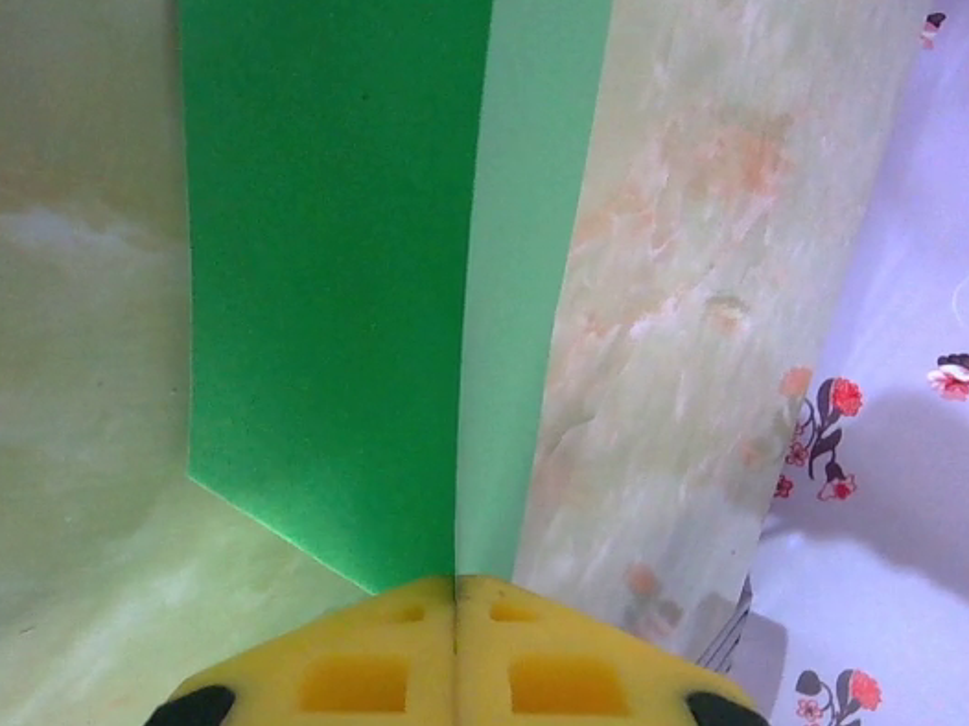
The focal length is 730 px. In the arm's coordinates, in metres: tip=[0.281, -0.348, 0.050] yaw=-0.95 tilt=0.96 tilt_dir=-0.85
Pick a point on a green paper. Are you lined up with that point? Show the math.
Green paper: at (334, 19)
Spot straight below the gripper: (271, 474)
Gap right in the image ≈ -0.004 m
Gap up in the image ≈ 0.065 m
Image right, in the arm's axes = (cos(yaw), sin(yaw)) = (cos(-0.95), sin(-0.95)) = (0.582, -0.813)
Image up, in the arm's axes = (-sin(yaw), cos(yaw)) = (0.813, 0.582)
Move = gap right × image right + gap up × image up = -0.004 × (0.582, -0.813) + 0.065 × (0.813, 0.582) = (0.051, 0.041) m
New position = tip + move = (0.281, -0.348) + (0.051, 0.041) = (0.332, -0.307) m
Length of the move = √(0.051² + 0.041²) = 0.065 m
Lined up (within 0.02 m)? 0.065 ≥ 0.02, so no
